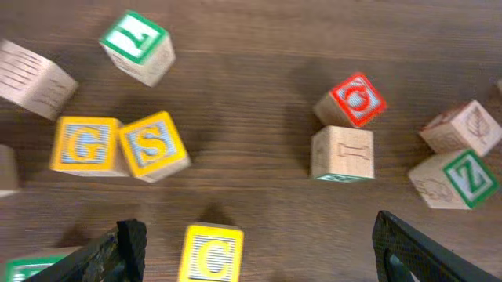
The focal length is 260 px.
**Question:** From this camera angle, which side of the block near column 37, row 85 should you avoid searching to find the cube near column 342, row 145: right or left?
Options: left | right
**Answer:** left

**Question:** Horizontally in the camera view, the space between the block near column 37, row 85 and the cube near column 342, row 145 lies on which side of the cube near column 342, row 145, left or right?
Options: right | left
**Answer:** left

